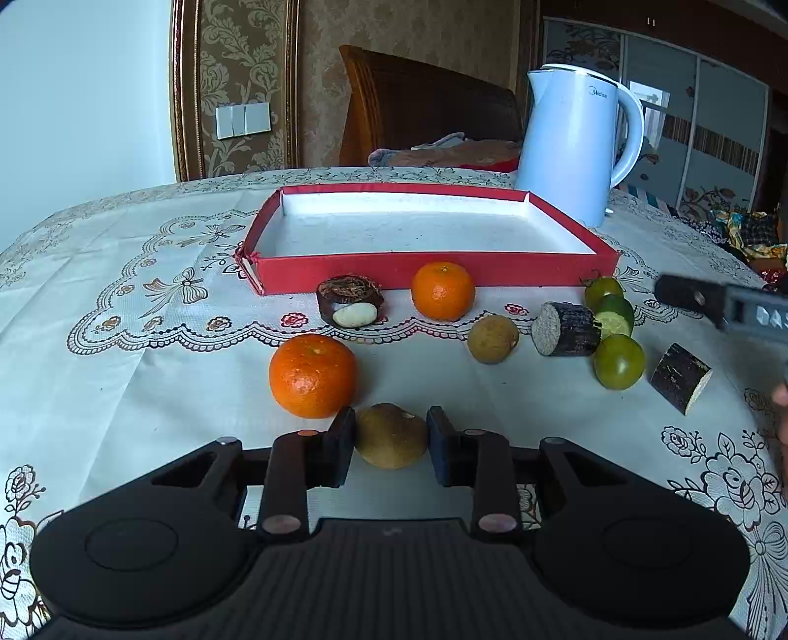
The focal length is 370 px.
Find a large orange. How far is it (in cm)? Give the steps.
Position in the image: (312, 375)
Opposite edges: (268, 376), (358, 376)
Apparent span = 358 - 268 = 90 px
Real span ≈ 4.2 cm
Depth = focal length * real span / apparent span = 370 * 4.2 / 90 = 17.3 cm
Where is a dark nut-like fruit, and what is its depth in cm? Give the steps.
Position in the image: (351, 307)
Opposite edges: (318, 305), (382, 297)
Apparent span = sqrt((382 - 318)^2 + (305 - 297)^2) = 64 px
Real span ≈ 4.0 cm
Depth = focal length * real span / apparent span = 370 * 4.0 / 64 = 23.1 cm
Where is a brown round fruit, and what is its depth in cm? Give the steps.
Position in the image: (391, 435)
Opposite edges: (391, 403), (391, 469)
Apparent span = 469 - 403 = 66 px
Real span ≈ 2.6 cm
Depth = focal length * real span / apparent span = 370 * 2.6 / 66 = 14.6 cm
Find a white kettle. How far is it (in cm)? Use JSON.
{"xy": [576, 147], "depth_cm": 41.4}
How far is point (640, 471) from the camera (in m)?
0.143
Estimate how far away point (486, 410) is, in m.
0.182
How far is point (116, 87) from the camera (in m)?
0.551
